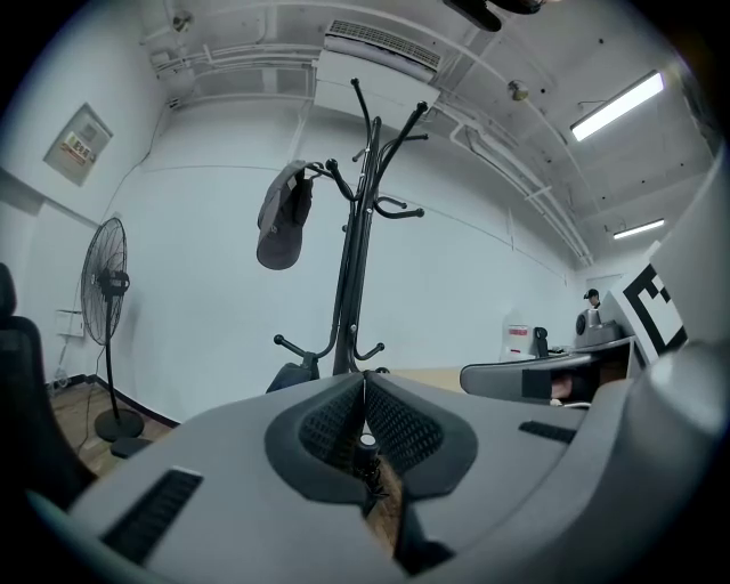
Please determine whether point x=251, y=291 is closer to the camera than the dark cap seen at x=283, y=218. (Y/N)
N.

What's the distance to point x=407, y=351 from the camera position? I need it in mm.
Close to 1298 millimeters.

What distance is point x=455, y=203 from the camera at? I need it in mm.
I'd say 1611 millimeters.

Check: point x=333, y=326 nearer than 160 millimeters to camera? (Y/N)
N.

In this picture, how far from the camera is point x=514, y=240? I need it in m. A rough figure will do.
1.88 meters from the camera.

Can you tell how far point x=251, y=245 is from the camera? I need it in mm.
That's 1066 millimeters.

